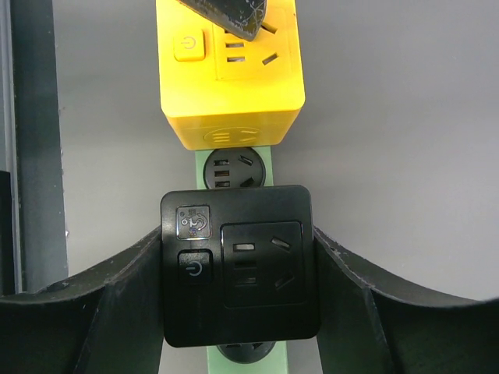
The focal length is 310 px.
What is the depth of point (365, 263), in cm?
9.7
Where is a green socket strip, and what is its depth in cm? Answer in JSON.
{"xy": [231, 167], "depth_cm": 17.5}
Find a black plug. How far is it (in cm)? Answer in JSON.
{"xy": [238, 265], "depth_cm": 11.3}
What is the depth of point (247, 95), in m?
0.125
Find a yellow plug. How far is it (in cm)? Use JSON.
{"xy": [230, 74], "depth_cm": 12.5}
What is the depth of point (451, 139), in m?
0.225
